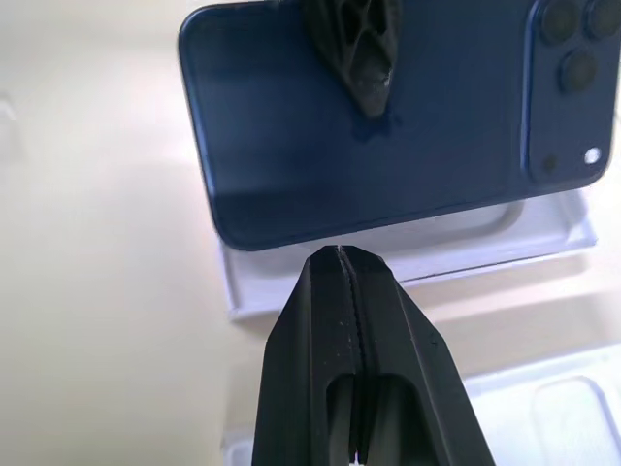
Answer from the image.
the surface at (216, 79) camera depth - 10.2 centimetres
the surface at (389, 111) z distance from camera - 10.7 centimetres
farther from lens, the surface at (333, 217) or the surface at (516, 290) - the surface at (516, 290)
